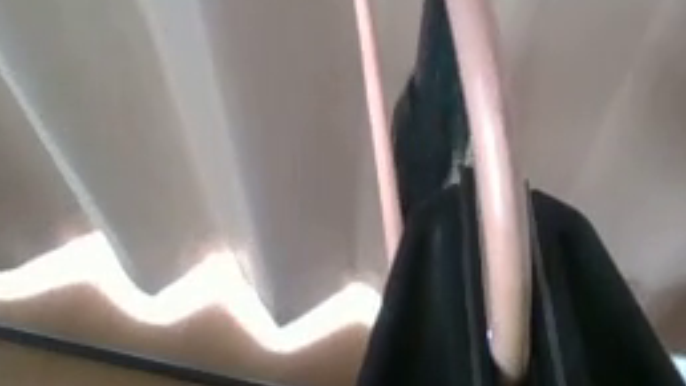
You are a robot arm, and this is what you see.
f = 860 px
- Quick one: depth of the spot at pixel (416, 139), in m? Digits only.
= 0.351
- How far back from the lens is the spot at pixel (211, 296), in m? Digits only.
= 1.182
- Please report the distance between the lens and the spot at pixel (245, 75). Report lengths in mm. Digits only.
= 670
